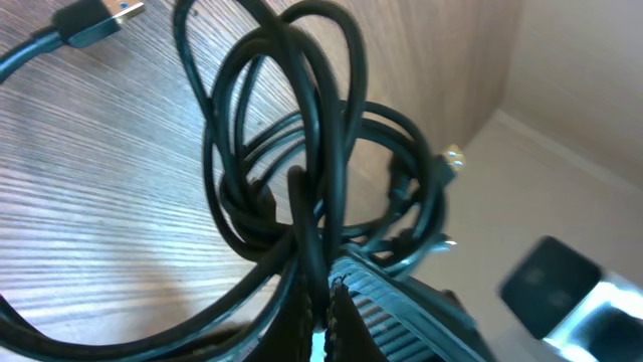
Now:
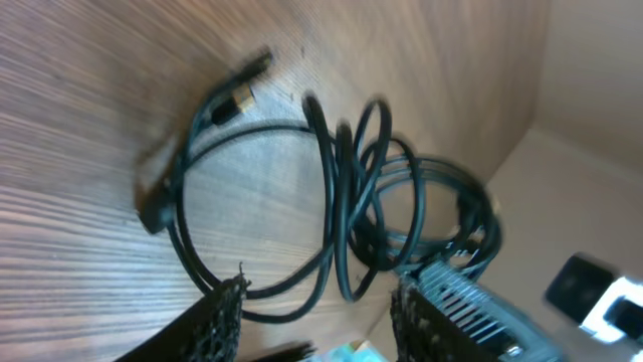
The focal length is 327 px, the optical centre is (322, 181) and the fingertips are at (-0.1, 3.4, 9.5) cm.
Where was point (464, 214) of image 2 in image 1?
[396, 180]
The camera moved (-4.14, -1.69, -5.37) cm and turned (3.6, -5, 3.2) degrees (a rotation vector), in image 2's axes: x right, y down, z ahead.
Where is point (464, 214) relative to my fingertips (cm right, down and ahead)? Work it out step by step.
Match in image 1: (396, 180)
Lens distortion: small
With the camera's turn undone = (396, 180) rotated by (-3.6, 5, -3.2) degrees = (427, 196)
Parallax in x = 427 − 464 = -37 px
Pixels from centre = 427 − 322 = 105 px
Depth = (focal length × move right − pixels from centre × move ahead) ÷ parallax = (327 × (-4.14) − 105 × (-5.37)) ÷ (-37) = (-1353.78 − (-563.85)) ÷ (-37) = -789.93 ÷ (-37) = 21.3 cm
Right of the camera = (x − centre x) × depth ÷ focal length = (464 − 322) × 21.3 ÷ 327 = 9.2 cm
Down from the camera = (y − centre y) × depth ÷ focal length = (214 − 181) × 21.3 ÷ 327 = 2.1 cm
Offset = (right, down, depth) − fingertips = (9.2, 2.1, 21.3) − (-0.1, 3.4, 9.5) = (9.3, -1.3, 11.8) cm
Would closing now pinch that exact spot? no
